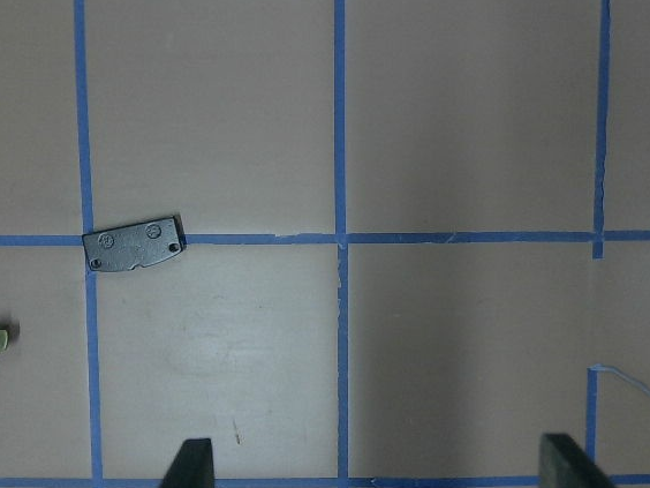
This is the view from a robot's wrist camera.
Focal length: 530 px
- the point at (571, 367) depth from viewpoint: 51.0 cm.
- point-to-point distance the point at (104, 99)–the point at (111, 241): 13.2 cm.
- the point at (206, 395) to the point at (210, 333) straight line: 6.0 cm.
- the point at (104, 99) depth (from camera): 50.3 cm.
